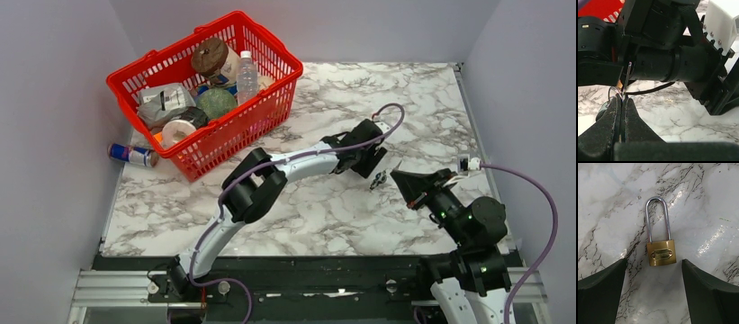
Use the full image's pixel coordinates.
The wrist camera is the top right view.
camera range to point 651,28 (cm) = 22.6
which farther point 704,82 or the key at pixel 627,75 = point 704,82
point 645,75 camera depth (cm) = 27.2
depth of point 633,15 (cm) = 21.6
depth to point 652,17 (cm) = 21.9
